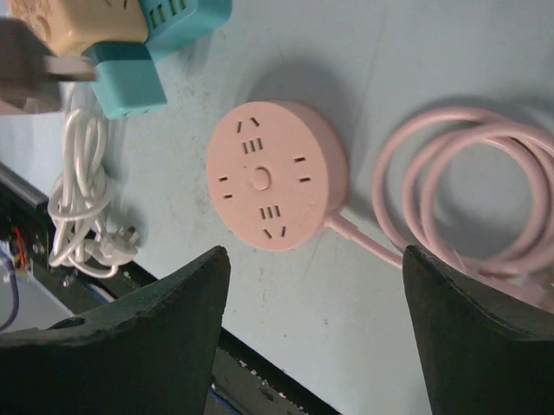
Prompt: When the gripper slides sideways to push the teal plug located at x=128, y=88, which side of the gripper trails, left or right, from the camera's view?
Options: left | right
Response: right

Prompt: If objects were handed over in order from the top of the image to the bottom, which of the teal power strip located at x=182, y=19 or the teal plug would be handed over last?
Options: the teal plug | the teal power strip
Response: the teal plug

